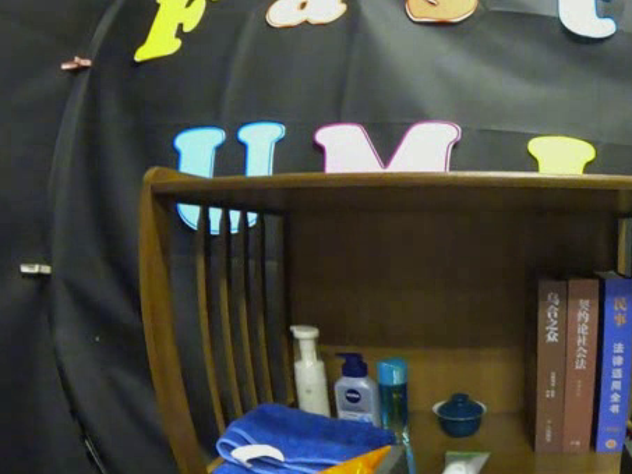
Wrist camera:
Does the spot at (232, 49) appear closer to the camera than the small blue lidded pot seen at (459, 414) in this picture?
no
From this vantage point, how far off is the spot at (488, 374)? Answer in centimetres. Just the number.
65
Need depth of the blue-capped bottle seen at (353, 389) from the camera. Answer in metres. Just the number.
0.62
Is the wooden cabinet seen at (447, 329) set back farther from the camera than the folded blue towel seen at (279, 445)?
yes
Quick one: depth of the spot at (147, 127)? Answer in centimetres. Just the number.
126
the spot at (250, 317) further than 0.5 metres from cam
yes
